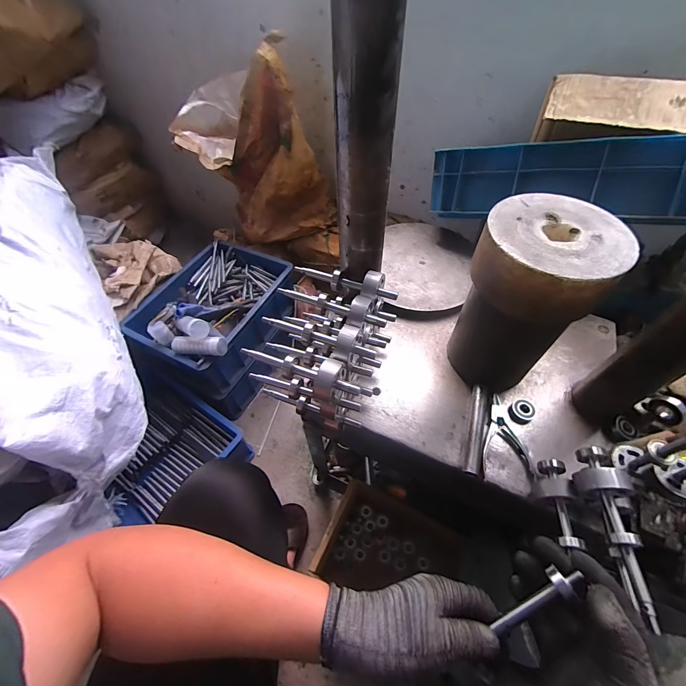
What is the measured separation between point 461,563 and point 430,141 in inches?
41.37

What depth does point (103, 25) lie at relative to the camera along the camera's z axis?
103.5cm

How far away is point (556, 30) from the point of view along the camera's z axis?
0.64 meters

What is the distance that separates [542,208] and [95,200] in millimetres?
1502

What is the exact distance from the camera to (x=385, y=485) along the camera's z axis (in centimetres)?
82.3

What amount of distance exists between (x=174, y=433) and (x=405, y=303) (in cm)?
74.9

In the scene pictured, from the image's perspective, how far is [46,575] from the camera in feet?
0.88

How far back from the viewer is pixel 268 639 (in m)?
0.27

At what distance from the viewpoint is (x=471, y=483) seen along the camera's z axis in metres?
0.77

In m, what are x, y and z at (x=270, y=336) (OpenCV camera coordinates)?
(-0.217, -0.021, 0.974)

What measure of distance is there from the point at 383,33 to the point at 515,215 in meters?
0.22

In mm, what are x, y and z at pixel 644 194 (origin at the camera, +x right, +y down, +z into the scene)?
(478, -236, 513)

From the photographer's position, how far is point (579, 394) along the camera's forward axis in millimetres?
488

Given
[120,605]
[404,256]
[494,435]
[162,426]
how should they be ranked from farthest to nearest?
1. [162,426]
2. [404,256]
3. [494,435]
4. [120,605]

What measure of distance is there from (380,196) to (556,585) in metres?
0.42

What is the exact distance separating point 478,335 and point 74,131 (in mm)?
1428

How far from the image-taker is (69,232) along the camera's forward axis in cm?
78.5

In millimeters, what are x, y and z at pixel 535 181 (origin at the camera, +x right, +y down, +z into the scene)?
(343, -287, 575)

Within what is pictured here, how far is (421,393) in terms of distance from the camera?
0.52 meters

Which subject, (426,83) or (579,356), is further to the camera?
(426,83)

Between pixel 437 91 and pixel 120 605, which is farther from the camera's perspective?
pixel 437 91

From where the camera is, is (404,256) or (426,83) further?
(426,83)

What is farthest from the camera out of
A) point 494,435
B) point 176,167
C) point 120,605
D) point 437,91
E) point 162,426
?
point 176,167
